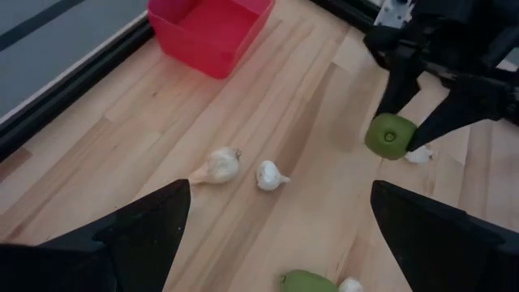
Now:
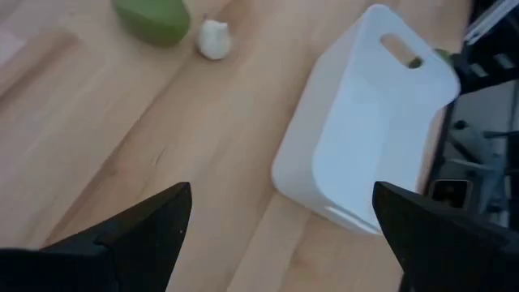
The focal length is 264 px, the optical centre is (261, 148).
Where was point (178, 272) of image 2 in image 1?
out of view
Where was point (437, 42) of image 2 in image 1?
out of view
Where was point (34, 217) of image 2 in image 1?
out of view
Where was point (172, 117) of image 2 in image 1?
out of view
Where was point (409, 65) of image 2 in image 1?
out of view
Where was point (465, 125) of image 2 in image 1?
out of view
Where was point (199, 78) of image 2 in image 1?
out of view
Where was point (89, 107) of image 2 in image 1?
out of view
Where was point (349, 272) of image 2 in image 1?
out of view
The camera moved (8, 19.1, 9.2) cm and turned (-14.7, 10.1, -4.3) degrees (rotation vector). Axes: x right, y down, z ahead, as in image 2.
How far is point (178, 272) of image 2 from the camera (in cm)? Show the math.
In image 1: out of view, so can't triangulate
Depth by eye ≈ 21.1 cm
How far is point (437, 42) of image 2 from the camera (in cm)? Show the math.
In image 1: out of view, so can't triangulate
Depth by eye ≈ 41.7 cm
